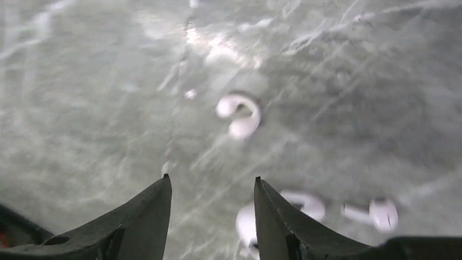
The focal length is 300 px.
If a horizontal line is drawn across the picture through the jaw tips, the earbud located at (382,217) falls below it.
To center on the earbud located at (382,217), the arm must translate right.
